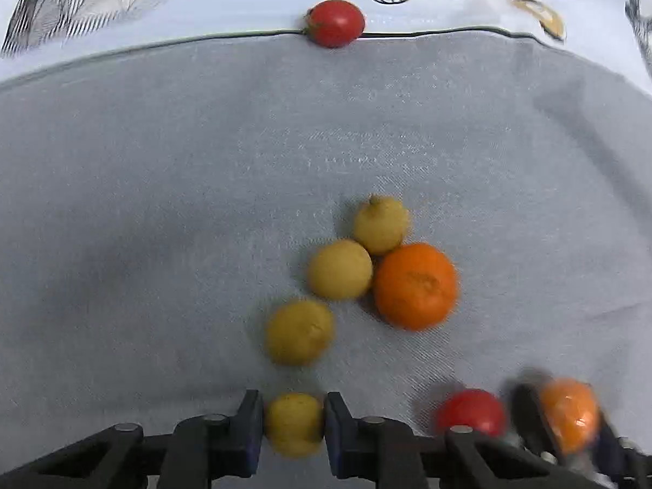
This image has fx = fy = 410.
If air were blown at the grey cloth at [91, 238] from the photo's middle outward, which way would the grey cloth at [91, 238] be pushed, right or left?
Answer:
left
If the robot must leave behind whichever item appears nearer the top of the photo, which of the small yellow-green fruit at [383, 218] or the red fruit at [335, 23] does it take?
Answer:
the small yellow-green fruit
